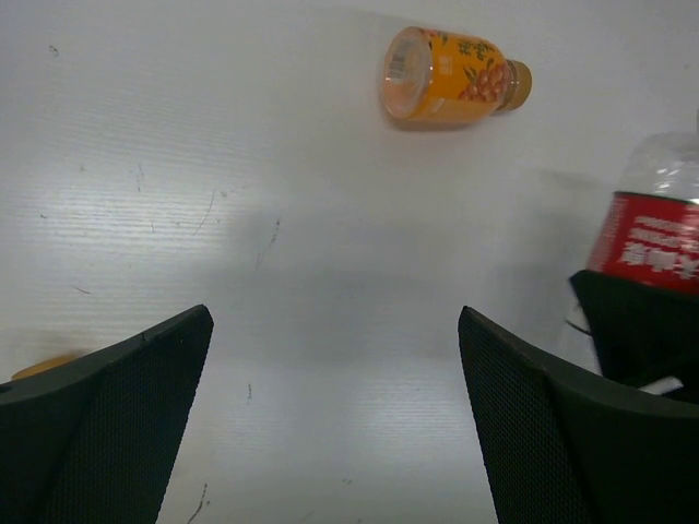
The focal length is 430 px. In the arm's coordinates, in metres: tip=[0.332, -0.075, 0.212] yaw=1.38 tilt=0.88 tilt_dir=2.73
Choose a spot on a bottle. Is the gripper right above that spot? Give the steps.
Bottle: pixel (442, 76)
Going straight down, the gripper lands at: (278, 277)
Offset right in the image ≈ 0.103 m
Offset up in the image ≈ 0.140 m
Image right, in the arm's axes = (cos(yaw), sin(yaw)) = (cos(1.38), sin(1.38)) = (0.190, 0.982)
Image up, in the arm's axes = (-sin(yaw), cos(yaw)) = (-0.982, 0.190)
Move = offset right * image right + offset up * image up = 0.103 * (0.190, 0.982) + 0.140 * (-0.982, 0.190) = (-0.118, 0.128) m
Target = tip + move = (0.332, -0.075) + (-0.118, 0.128) = (0.214, 0.053) m
Distance to move = sqrt((-0.118)^2 + 0.128^2) = 0.174 m
Lined up (within 0.02 m)? 0.174 >= 0.02, so no
